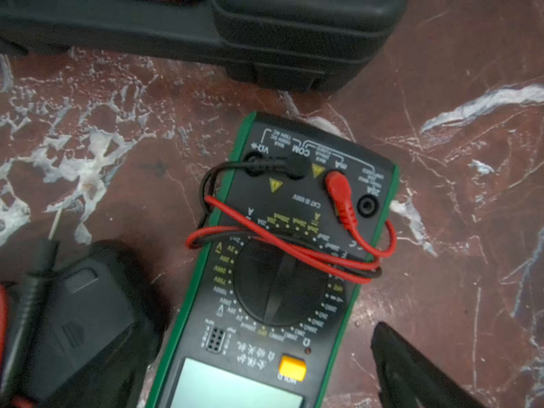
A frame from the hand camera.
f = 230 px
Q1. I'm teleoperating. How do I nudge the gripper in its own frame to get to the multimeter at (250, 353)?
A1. left by 0.2in; down by 1.0in; forward by 0.4in

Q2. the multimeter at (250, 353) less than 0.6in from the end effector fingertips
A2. no

